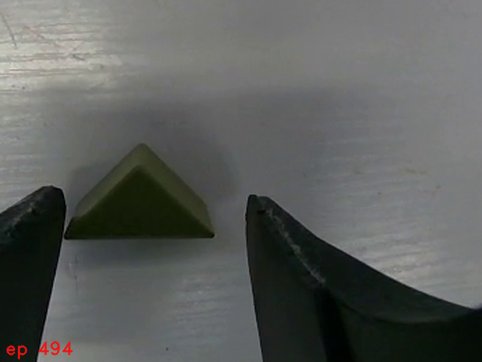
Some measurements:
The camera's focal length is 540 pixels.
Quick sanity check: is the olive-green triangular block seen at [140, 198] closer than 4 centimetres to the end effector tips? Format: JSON {"answer": true}
